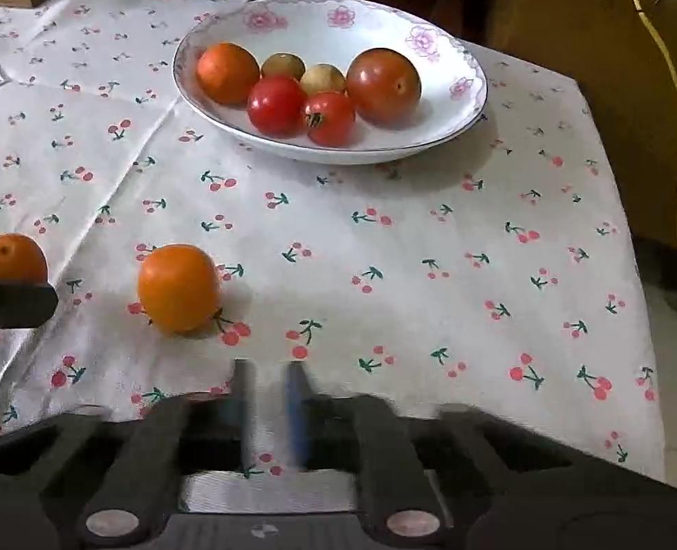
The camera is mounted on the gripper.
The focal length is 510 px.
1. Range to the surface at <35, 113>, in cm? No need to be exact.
Roughly 27cm
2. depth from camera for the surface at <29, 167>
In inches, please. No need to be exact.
Roughly 10in
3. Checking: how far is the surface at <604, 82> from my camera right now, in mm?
Roughly 383mm
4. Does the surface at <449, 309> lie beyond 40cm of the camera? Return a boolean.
False
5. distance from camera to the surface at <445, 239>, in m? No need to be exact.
Roughly 0.24m
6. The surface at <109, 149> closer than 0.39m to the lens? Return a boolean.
True
